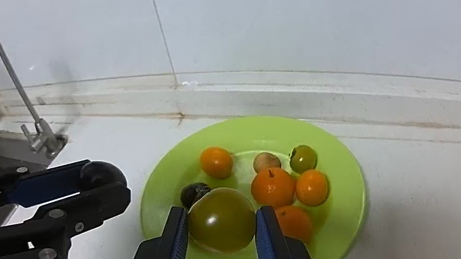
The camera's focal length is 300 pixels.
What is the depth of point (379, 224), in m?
0.239
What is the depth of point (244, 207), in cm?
11.4
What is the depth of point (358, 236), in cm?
23.6
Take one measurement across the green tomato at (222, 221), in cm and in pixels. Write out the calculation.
True size ≈ 2.6 cm
Edge pixels: (222, 187), (222, 252)
Apparent size = 252 - 187 = 65 px
